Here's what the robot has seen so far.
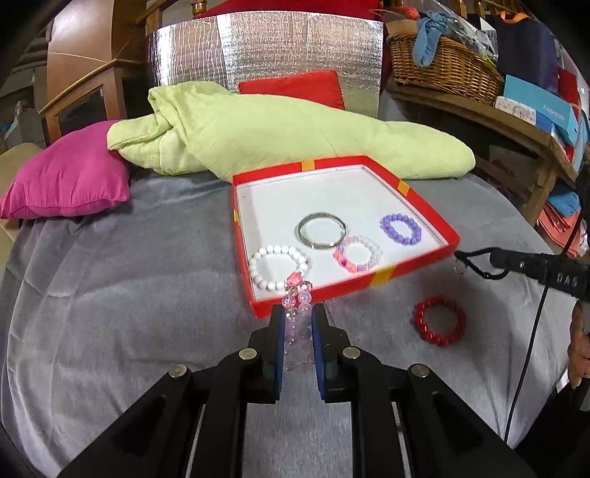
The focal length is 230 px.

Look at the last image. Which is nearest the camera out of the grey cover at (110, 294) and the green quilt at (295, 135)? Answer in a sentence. Between the green quilt at (295, 135) and the grey cover at (110, 294), the nearer to the camera turns out to be the grey cover.
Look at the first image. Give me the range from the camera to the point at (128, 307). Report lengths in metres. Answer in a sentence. The estimated depth of the point at (128, 307) from the camera is 0.208 metres.
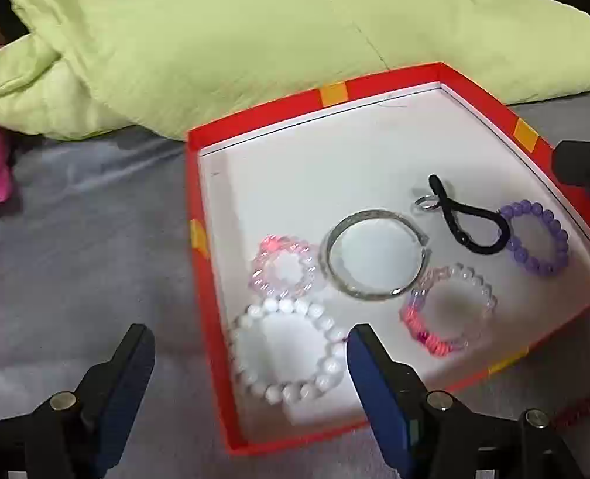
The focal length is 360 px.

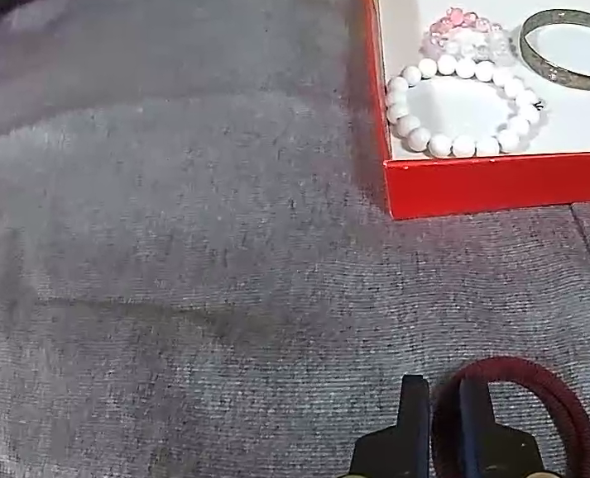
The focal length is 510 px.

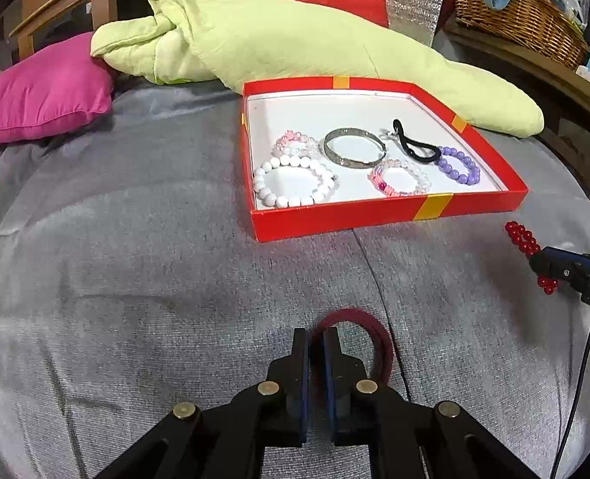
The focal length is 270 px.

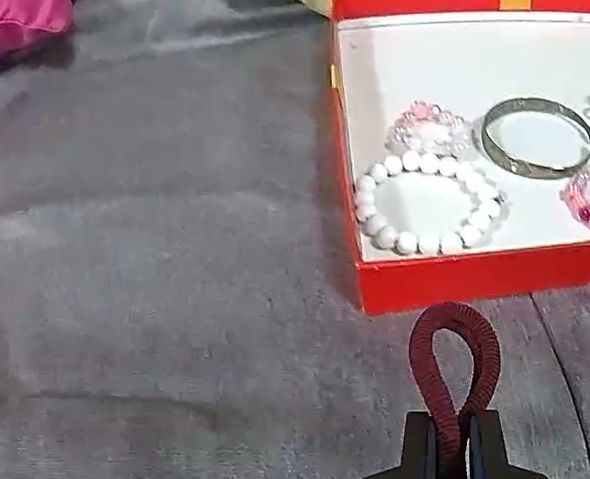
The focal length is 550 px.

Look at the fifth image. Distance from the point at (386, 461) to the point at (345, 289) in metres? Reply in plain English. Straight-line distance, the point at (345, 289) to the point at (386, 461): 0.076 metres.
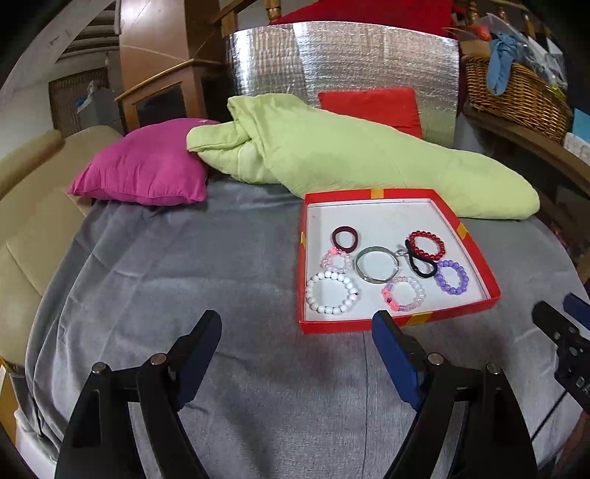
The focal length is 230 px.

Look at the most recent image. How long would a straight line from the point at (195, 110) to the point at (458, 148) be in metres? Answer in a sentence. Going straight from the point at (195, 110) to the point at (458, 148) covers 1.185 metres.
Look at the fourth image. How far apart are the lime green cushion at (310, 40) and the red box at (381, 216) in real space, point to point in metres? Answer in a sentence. From the lime green cushion at (310, 40) to the red box at (381, 216) it is 0.295 metres.
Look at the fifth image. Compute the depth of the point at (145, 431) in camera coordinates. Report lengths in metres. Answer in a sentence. Measured from the camera, the point at (145, 431) is 0.180 metres away.
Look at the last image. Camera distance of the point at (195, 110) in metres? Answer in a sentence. The camera sees the point at (195, 110) at a depth of 0.680 metres.
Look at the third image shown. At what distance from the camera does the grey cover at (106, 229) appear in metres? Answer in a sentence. The grey cover at (106, 229) is at a depth of 0.196 metres.
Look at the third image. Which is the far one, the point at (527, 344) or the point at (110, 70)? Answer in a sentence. Out of the point at (527, 344) and the point at (110, 70), the one further from the camera is the point at (110, 70).
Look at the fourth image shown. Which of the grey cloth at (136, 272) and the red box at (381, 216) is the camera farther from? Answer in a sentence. Of the grey cloth at (136, 272) and the red box at (381, 216), the camera is farther from the red box.
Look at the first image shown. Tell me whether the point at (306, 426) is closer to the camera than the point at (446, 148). yep
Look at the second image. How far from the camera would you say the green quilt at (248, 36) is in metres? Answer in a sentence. The distance between the camera and the green quilt at (248, 36) comes out to 0.273 metres.
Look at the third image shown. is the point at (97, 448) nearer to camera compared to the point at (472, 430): nope
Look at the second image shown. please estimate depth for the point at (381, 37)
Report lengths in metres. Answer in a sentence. The scene depth at the point at (381, 37) is 0.296 metres.
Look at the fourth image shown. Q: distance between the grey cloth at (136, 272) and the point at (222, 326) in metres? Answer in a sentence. In the real scene, the grey cloth at (136, 272) and the point at (222, 326) are separated by 0.076 metres, point to point.
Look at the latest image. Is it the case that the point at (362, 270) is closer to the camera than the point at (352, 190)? yep
